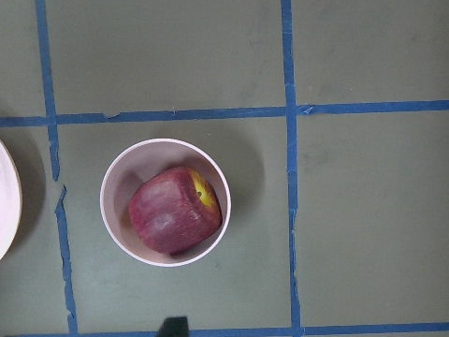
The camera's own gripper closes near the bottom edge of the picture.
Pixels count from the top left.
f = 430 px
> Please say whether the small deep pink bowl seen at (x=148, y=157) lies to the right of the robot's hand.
nope
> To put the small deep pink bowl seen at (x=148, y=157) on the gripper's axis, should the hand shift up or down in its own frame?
up
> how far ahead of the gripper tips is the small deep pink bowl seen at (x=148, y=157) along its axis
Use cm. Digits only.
27.1
